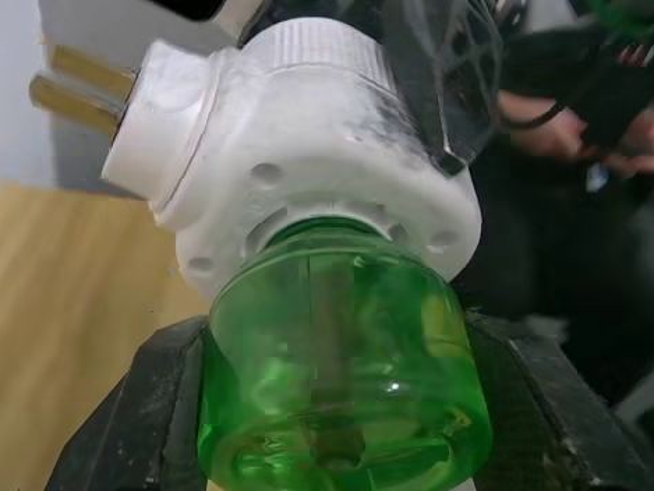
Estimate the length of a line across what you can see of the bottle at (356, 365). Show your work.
Actual size: about 3.9 cm
Edge pixels: (204, 365), (474, 365)
Apparent size = 474 - 204 = 270 px
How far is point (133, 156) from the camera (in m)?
0.09
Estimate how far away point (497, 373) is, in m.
0.08
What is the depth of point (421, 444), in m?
0.08
